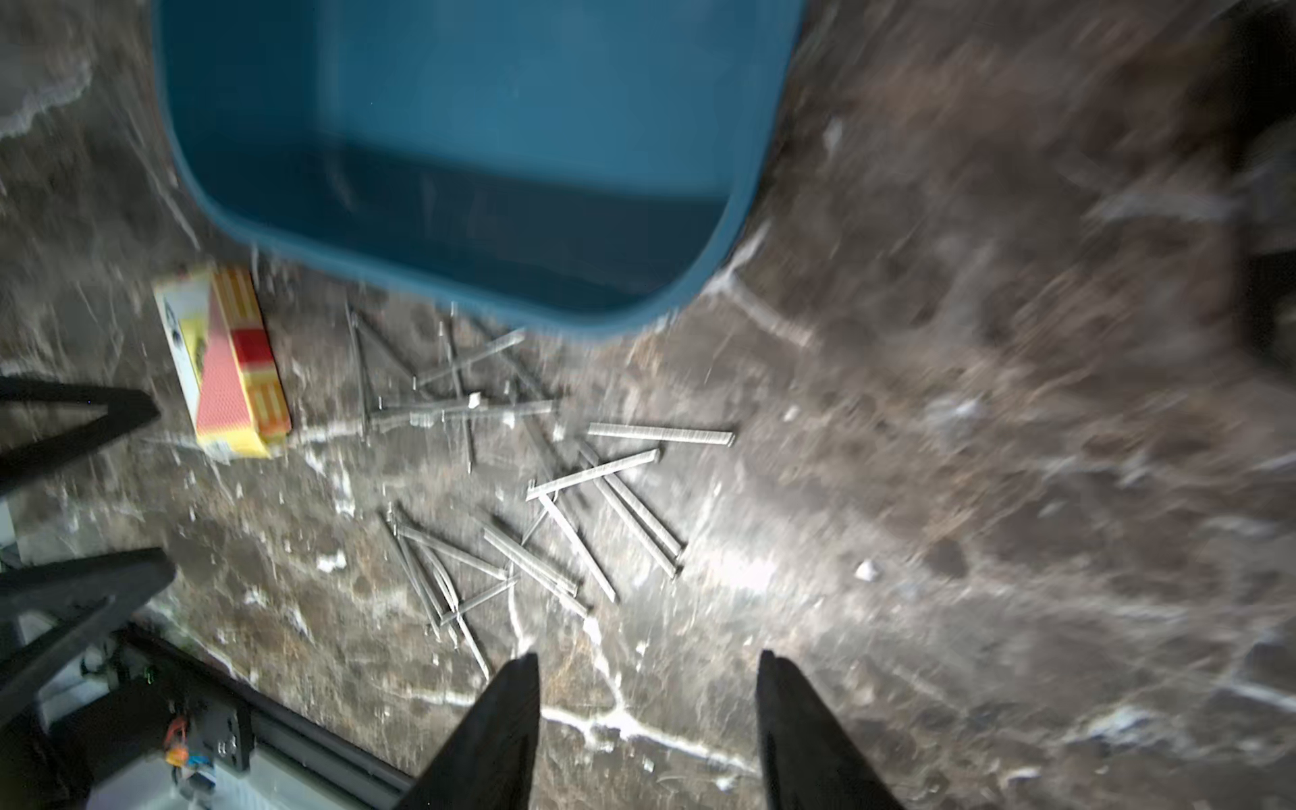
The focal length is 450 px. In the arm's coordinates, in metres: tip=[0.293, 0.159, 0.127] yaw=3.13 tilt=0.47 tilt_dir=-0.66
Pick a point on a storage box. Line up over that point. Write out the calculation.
Storage box: pixel (209, 308)
Where the gripper would land: (744, 493)
Error right in the picture ≈ -0.315 m
Error up in the picture ≈ 0.075 m
Picture right, in the arm's axes = (cos(yaw), sin(yaw)) = (cos(3.13), sin(3.13)) = (-1.000, 0.012)
Picture up, in the arm's axes = (-sin(yaw), cos(yaw)) = (-0.012, -1.000)
Move = error right × picture right + error up × picture up = -0.315 × (-1.000, 0.012) + 0.075 × (-0.012, -1.000) = (0.314, -0.079) m
Target = tip + move = (0.293, 0.159) + (0.314, -0.079) = (0.607, 0.080) m
Distance to move = √(0.314² + (-0.079)²) = 0.324 m
Lined up to begin with (within 0.02 m)? 0.324 ≥ 0.02, so no
